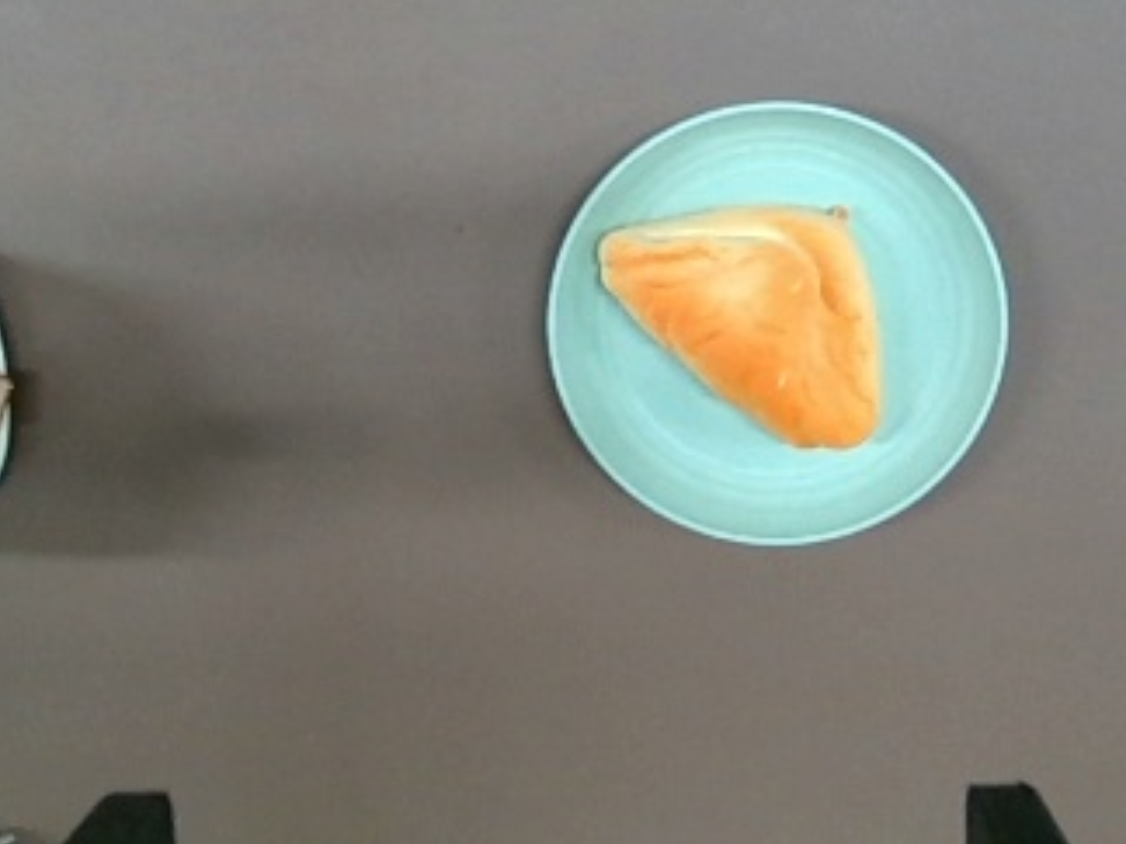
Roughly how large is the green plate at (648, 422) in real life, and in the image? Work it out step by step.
Physical size: about 19.9 cm
Opposite edges: (617, 481), (934, 165)
Size in pixels = sqrt((934 - 617)^2 + (481 - 165)^2) = 448 px
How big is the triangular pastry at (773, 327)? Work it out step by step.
Physical size: about 9.9 cm
Opposite edges: (652, 334), (877, 322)
Size in pixels = sqrt((877 - 652)^2 + (334 - 322)^2) = 225 px
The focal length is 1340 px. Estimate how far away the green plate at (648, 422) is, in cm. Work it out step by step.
Depth = focal length * physical size / size in pixels = 1340 * 19.9 / 448 = 59.5 cm
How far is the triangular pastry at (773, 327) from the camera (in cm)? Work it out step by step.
Depth = focal length * physical size / size in pixels = 1340 * 9.9 / 225 = 59.0 cm
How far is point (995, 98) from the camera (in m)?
0.579
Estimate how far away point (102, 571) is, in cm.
66.1
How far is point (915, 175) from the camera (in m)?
0.579
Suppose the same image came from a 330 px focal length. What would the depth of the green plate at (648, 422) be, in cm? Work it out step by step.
Depth = focal length * physical size / size in pixels = 330 * 19.9 / 448 = 14.7 cm
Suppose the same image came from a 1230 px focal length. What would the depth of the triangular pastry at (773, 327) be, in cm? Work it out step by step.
Depth = focal length * physical size / size in pixels = 1230 * 9.9 / 225 = 54.1 cm
